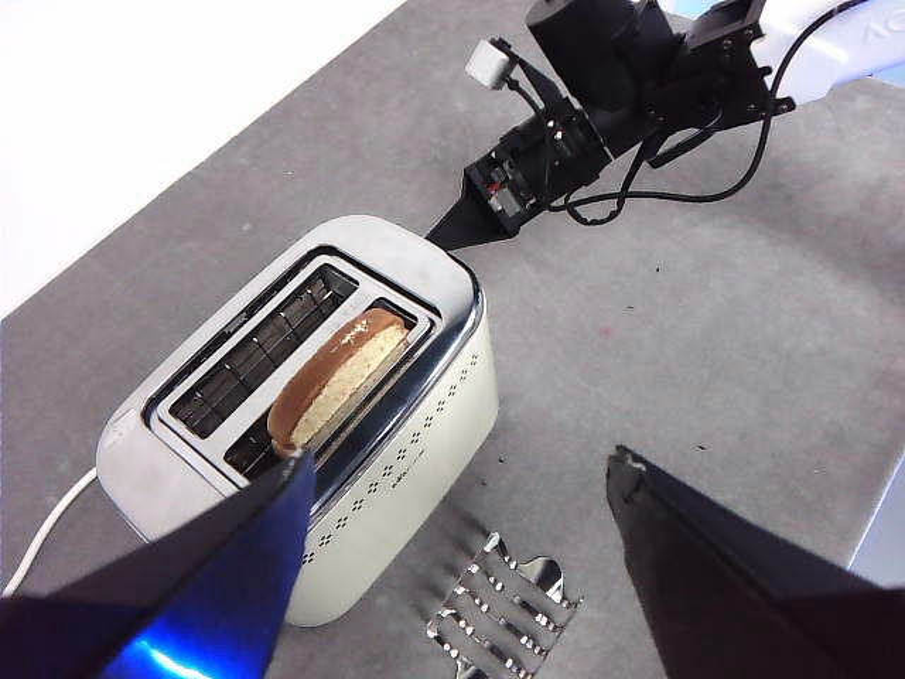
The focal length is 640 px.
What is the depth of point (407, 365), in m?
0.396
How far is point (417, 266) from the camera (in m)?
0.437
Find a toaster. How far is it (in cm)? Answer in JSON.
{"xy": [187, 439], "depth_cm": 38.5}
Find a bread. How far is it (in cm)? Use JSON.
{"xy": [334, 374], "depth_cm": 34.7}
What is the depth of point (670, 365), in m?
0.572
